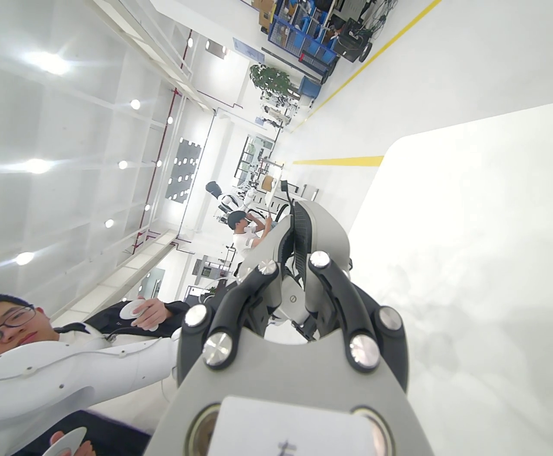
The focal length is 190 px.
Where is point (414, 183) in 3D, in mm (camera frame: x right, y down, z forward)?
(268, -65, 422)

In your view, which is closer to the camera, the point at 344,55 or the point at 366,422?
the point at 366,422

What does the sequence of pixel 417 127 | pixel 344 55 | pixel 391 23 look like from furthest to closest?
pixel 344 55
pixel 391 23
pixel 417 127

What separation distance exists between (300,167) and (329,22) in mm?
2461

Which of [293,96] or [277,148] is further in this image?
[277,148]

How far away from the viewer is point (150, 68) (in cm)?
484.1

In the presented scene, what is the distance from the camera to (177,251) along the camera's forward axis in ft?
19.86

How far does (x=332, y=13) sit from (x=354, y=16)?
33.6 cm

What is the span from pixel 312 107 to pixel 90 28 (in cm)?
452.0

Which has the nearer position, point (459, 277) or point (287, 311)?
point (287, 311)

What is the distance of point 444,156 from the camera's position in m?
0.38

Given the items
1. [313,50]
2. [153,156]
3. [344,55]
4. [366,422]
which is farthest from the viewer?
[153,156]

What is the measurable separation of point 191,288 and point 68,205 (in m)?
3.47

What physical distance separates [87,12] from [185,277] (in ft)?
20.32

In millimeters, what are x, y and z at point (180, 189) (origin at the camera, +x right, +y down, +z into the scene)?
(-3652, -775, 6219)

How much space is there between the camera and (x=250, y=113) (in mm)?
6413

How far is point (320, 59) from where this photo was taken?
14.502ft

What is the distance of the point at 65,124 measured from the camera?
11.292ft

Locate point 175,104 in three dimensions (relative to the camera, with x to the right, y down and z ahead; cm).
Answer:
(-364.6, -335.1, 592.9)

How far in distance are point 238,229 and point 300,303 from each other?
2406 millimetres

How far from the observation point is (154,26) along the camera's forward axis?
4221 millimetres

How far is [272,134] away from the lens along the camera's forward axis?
21.809 feet

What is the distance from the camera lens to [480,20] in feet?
4.04
